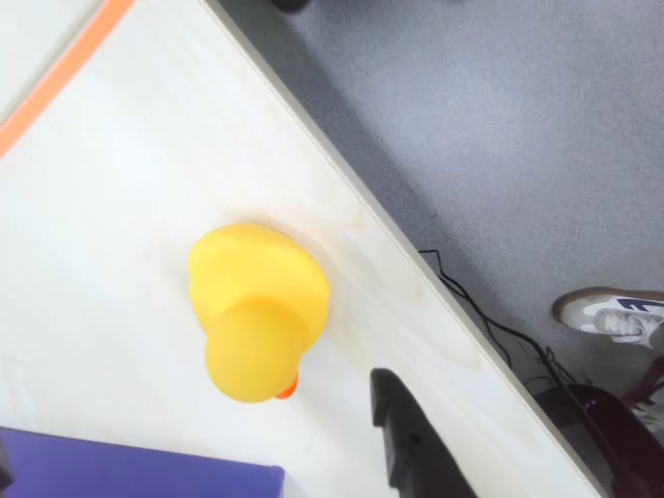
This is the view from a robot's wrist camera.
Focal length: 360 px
Q1. What's the distance between the spot at (554, 112) and the spot at (226, 120)? (in meters) Format: JSON
A1. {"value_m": 0.864}

Q2. How far off is the spot at (144, 321) from whoever took this picture? (in meters) Format: JSON
A2. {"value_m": 0.181}

Q3. From this vantage point, how far off is the spot at (148, 404)? (in meters) Format: JSON
A3. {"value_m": 0.185}

Q4. Estimate the distance that separates the spot at (197, 215) and the spot at (170, 154). (in meters) Format: JSON
A4. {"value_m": 0.031}

Q5. what is distance of the spot at (242, 173) to the camera
(in meters) Format: JSON
A5. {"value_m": 0.165}

Q6. Give the depth of the spot at (197, 215) relative to the camera. (in meters) Format: JSON
A6. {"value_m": 0.170}

Q7. Which is the far one, the spot at (226, 120) or the spot at (554, 112)? Format: JSON
A7. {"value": "spot at (554, 112)"}

Q8. Depth estimate for the spot at (170, 154), please. (in meters) Format: JSON
A8. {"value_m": 0.168}

